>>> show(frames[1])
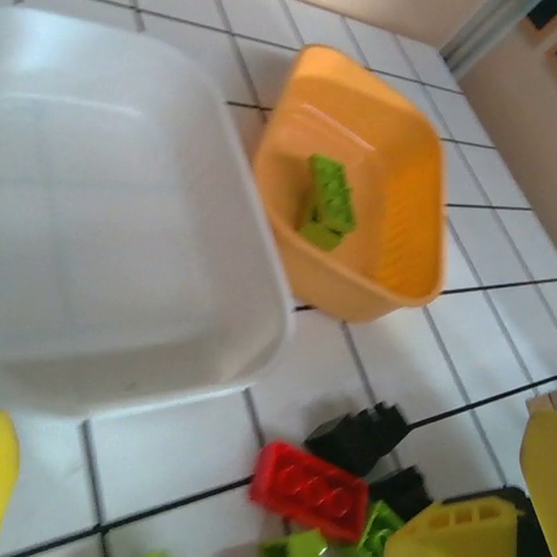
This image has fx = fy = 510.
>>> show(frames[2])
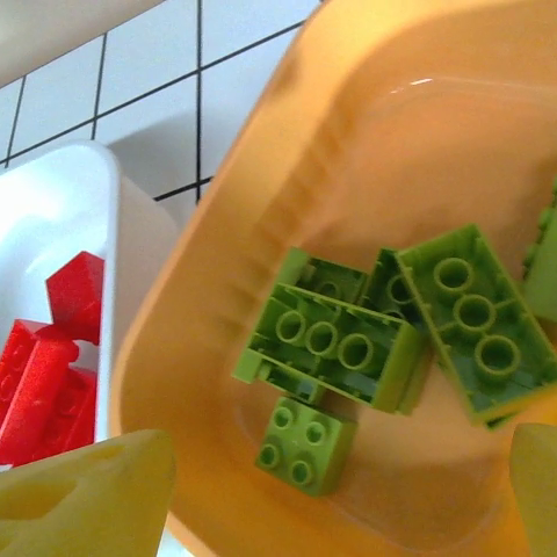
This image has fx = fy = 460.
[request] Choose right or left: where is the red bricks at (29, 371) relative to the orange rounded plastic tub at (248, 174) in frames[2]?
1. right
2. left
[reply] 2
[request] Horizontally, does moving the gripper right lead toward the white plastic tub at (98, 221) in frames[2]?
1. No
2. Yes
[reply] 1
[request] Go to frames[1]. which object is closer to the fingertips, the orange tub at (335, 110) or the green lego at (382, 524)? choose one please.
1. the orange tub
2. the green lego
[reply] 2
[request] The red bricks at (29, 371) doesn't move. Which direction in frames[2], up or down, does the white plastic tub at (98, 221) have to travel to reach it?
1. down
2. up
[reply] 1
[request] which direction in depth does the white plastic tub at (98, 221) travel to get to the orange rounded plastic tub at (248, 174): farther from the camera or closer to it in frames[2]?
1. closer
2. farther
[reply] 1
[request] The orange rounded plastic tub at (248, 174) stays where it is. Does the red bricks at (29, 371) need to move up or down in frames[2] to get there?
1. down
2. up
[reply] 2
